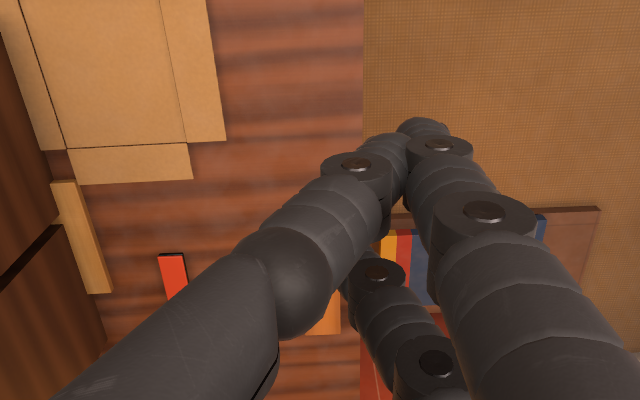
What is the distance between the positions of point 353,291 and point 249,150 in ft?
1.570

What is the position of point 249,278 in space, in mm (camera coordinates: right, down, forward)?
(-10, 11, 66)

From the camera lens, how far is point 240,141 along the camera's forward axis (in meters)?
0.579

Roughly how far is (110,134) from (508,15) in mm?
1190

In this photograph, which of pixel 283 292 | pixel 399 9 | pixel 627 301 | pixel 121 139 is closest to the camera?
pixel 283 292

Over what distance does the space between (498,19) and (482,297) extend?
145.9 centimetres

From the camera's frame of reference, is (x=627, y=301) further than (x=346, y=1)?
Yes

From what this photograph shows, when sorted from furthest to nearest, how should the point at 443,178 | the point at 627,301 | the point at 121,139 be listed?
the point at 627,301
the point at 121,139
the point at 443,178

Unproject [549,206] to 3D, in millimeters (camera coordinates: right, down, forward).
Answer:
(809, 23, 1628)

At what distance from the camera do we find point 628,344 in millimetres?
1953

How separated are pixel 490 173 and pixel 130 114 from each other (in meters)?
1.289

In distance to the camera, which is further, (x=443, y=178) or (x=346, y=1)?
(x=346, y=1)

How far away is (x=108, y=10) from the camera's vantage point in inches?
19.73

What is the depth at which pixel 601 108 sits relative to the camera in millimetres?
1463

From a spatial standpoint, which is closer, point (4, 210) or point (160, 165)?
point (4, 210)

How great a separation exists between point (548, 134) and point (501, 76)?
0.874 feet

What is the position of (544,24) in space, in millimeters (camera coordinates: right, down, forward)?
(652, -510, 1340)

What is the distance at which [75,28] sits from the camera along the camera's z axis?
509mm

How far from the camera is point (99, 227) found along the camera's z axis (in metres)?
0.634

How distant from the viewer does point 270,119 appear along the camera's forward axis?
0.567 metres

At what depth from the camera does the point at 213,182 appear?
1.986 ft

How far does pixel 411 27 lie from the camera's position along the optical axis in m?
1.336

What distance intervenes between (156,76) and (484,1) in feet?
3.596
